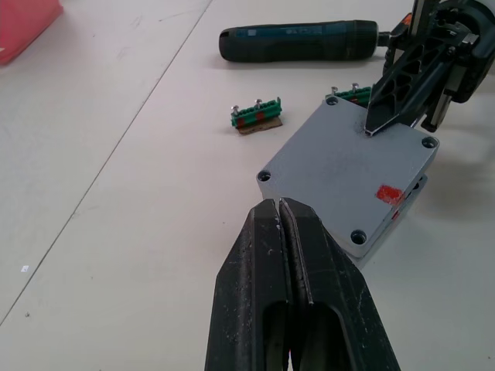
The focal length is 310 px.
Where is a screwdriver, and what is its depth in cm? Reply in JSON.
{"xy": [343, 40], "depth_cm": 31.7}
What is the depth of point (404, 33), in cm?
19.6
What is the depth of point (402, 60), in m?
0.183
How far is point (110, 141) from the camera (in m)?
0.304
